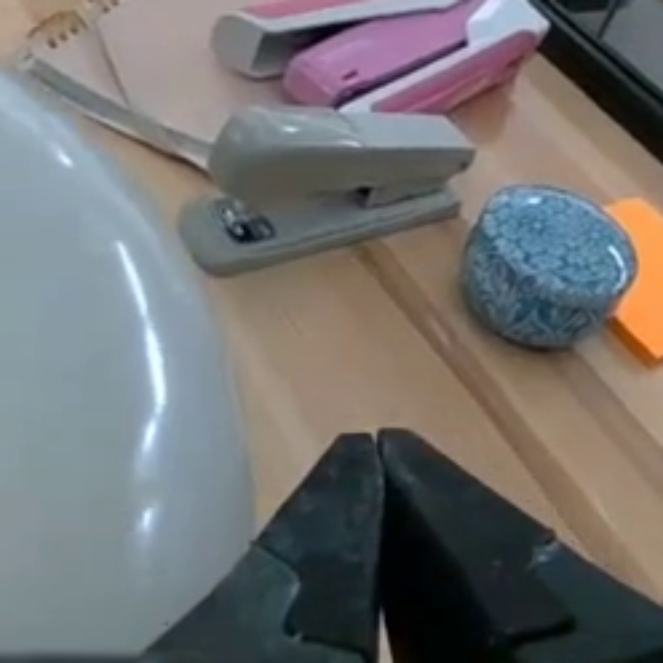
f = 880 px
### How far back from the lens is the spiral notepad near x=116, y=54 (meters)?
0.378 m.

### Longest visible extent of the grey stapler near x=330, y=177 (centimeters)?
11.4 cm.

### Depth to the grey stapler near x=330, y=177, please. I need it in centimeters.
32.1 cm.

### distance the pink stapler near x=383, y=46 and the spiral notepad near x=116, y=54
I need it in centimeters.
11.8 cm.

